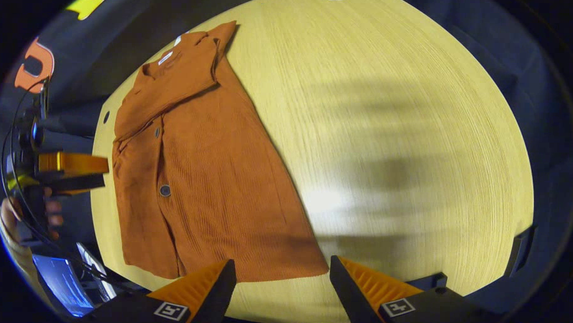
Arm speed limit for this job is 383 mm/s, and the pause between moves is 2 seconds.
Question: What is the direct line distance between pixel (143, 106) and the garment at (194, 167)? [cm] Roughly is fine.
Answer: 28

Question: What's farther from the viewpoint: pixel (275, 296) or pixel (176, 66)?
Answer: pixel (176, 66)

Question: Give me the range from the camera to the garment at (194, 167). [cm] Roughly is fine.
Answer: 28

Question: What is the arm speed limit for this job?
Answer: 383 mm/s

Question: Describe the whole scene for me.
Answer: A rust-orange knitted top with dark buttons lies on a pale wooden table, with one sleeve across its front. Two black and orange gripper jaws with printed square markers reach in from the bottom. On the left there is more black and orange equipment with cables, and part of a hand.

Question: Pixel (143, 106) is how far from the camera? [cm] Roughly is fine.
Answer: 38

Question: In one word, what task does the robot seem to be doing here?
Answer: Folding

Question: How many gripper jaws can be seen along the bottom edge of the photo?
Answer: There are two gripper jaws along the bottom edge.

